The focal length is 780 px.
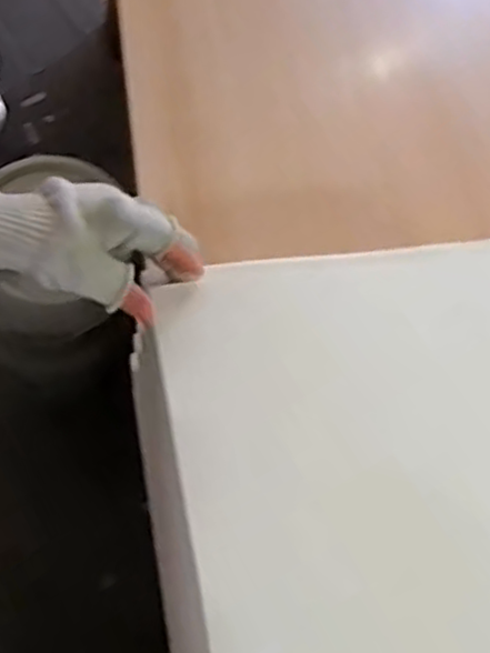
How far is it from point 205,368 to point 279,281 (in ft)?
0.27

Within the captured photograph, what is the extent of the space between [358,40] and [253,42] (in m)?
0.14

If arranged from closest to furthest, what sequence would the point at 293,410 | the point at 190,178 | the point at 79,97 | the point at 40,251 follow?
the point at 40,251
the point at 293,410
the point at 190,178
the point at 79,97

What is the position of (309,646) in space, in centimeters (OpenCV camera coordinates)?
(3.1, 16.5, 45.2)

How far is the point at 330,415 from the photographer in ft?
1.71

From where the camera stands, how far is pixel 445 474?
52.0cm

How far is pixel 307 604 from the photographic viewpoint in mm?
464

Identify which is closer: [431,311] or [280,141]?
[431,311]

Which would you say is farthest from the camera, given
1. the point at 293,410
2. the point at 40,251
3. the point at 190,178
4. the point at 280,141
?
the point at 280,141

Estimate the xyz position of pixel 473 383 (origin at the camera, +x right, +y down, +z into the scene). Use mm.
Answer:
(146, 34, 545)

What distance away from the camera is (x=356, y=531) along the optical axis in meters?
0.49

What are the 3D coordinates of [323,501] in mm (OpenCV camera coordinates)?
(44, 101, 498)

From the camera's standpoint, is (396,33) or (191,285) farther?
(396,33)

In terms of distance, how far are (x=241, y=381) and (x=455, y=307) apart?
0.16 metres

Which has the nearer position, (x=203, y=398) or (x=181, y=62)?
(x=203, y=398)

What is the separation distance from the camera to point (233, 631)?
1.457 ft

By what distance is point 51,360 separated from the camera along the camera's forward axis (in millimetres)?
1272

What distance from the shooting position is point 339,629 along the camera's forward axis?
462 mm

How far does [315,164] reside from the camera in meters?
0.87

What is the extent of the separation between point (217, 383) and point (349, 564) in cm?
12.4

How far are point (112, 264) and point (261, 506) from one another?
0.546 ft

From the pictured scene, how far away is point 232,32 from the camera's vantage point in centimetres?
87.3

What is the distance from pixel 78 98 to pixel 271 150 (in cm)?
103.0
